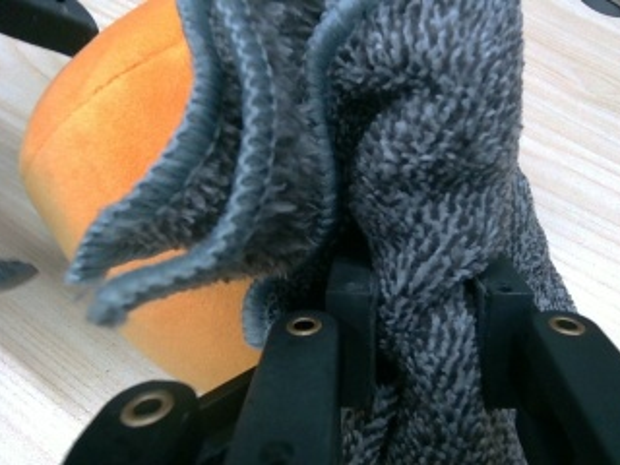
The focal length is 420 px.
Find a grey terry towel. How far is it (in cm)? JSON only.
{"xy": [349, 124], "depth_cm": 7.8}
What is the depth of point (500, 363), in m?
0.076
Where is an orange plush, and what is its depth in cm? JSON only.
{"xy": [107, 115], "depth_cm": 8.5}
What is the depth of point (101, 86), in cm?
8.5
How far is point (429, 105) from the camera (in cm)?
7.1
